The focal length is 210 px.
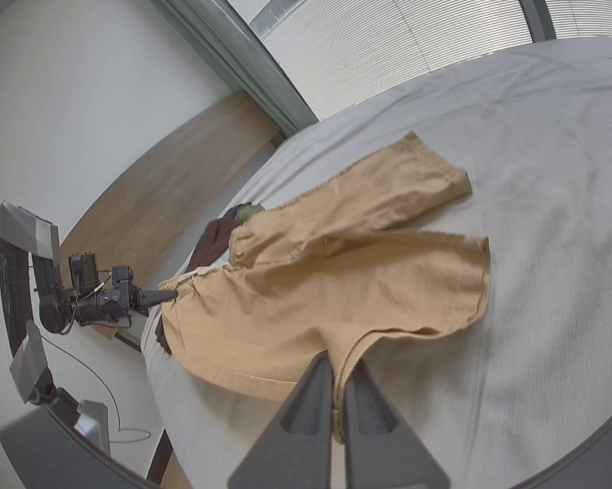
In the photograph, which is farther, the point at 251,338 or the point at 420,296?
the point at 251,338

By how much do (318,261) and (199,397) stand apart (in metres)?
0.302

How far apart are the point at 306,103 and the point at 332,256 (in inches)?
52.33

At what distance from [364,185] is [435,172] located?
0.127 meters

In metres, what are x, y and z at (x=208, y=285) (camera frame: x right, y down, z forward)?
(-0.174, 0.072, 0.364)

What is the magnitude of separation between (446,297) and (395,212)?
117mm

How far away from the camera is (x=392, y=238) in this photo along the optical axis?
0.225m

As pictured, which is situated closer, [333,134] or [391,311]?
[391,311]

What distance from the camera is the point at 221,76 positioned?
1153mm

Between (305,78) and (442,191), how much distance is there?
4.277 ft

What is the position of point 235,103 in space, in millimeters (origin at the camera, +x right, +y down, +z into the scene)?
(-466, -872, 1159)

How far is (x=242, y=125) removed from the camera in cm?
118.6

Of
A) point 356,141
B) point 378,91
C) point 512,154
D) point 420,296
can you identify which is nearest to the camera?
point 420,296

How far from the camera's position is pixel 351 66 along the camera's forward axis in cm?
92.0

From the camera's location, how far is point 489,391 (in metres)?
0.094

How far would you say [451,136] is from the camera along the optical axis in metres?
0.288

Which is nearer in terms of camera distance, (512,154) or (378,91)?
(512,154)

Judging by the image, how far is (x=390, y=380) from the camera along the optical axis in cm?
14.9

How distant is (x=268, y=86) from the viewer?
109.9 cm

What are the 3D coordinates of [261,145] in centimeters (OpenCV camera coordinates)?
(-29.2, -61.5, 125.9)

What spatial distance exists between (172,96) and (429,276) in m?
1.463

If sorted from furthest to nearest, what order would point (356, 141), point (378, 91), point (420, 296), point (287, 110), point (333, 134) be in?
1. point (287, 110)
2. point (378, 91)
3. point (333, 134)
4. point (356, 141)
5. point (420, 296)

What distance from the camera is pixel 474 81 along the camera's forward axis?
0.375 metres
